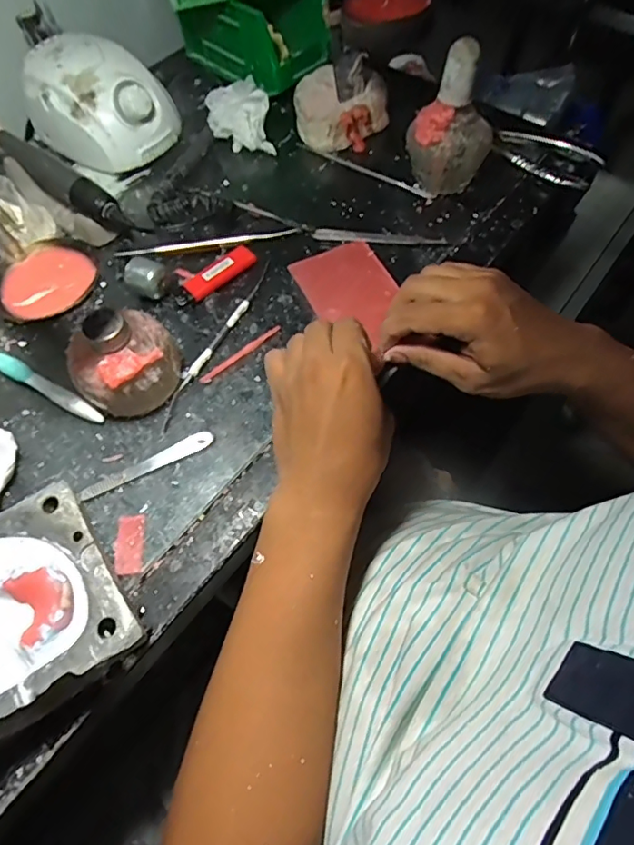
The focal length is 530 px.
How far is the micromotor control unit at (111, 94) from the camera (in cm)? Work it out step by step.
Endpoints: (25, 106), (176, 107)
Physical size ≈ 15.3 cm
Apparent size = √((176 − 25)² + (107 − 106)²) = 151 px
Distance from the camera = focal length × physical size / apparent size = 530 × 15.3 / 151 = 53.7 cm
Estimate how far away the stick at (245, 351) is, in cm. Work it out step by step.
Endpoints: (200, 383), (280, 326)
Physical size ≈ 8.0 cm
Apparent size = √((280 − 200)² + (383 − 326)²) = 98 px
Distance from the camera = focal length × physical size / apparent size = 530 × 8.0 / 98 = 43.3 cm
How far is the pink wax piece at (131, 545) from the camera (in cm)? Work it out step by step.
Endpoints: (130, 515), (127, 575)
Physical size ≈ 4.0 cm
Apparent size = √((130 − 127)² + (575 − 515)²) = 60 px
Distance from the camera = focal length × physical size / apparent size = 530 × 4.0 / 60 = 35.3 cm
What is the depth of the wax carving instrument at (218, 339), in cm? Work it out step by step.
Endpoints: (268, 263), (164, 419)
Physical size ≈ 15.5 cm
Apparent size = √((268 − 164)² + (419 − 263)²) = 187 px
Distance from the camera = focal length × physical size / apparent size = 530 × 15.5 / 187 = 43.9 cm
